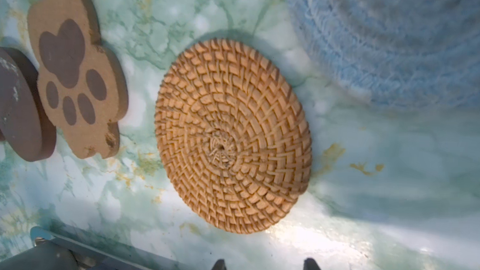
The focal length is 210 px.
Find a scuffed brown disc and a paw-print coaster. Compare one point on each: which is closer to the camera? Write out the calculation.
Scuffed brown disc: at (233, 134), depth: about 11.9 cm
Paw-print coaster: at (80, 81), depth: about 16.6 cm
Depths: 11.9 < 16.6
Answer: scuffed brown disc
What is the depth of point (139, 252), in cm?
20.2
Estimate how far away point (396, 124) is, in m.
0.089
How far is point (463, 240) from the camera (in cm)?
9.0
